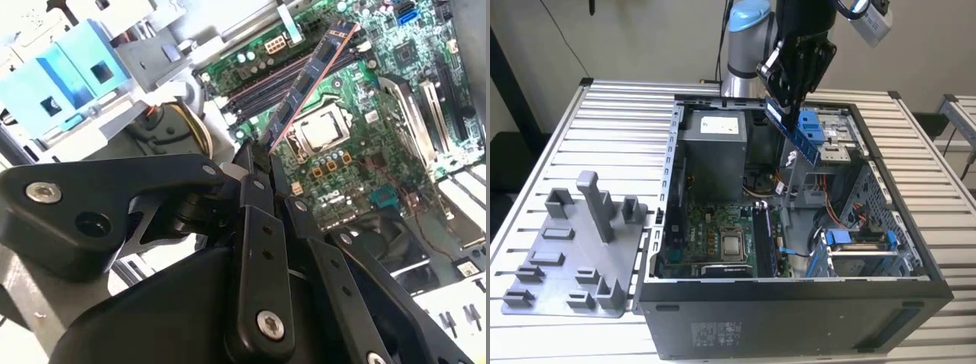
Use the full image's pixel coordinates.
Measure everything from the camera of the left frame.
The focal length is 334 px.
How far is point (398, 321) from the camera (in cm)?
8.9
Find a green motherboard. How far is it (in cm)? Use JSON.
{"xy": [376, 138], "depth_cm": 37.8}
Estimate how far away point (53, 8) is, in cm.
19.5
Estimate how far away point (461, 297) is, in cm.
27.1
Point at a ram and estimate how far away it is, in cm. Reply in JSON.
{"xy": [311, 79], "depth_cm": 15.7}
